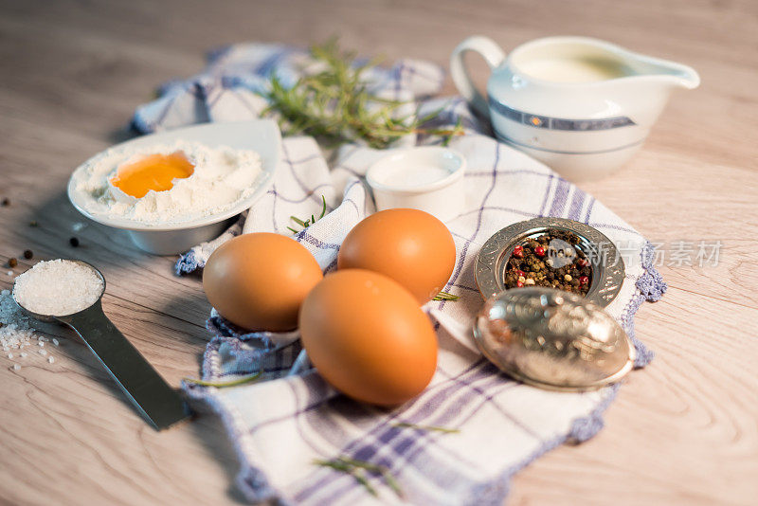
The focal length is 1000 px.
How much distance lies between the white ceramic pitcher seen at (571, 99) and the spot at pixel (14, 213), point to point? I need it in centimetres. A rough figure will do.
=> 35 centimetres.
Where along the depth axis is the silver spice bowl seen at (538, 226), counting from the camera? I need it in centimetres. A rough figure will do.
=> 53 centimetres.
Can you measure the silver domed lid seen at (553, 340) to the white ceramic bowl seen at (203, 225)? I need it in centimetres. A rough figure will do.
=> 21 centimetres.
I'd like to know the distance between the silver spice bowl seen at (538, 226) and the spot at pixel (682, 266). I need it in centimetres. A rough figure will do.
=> 8 centimetres.
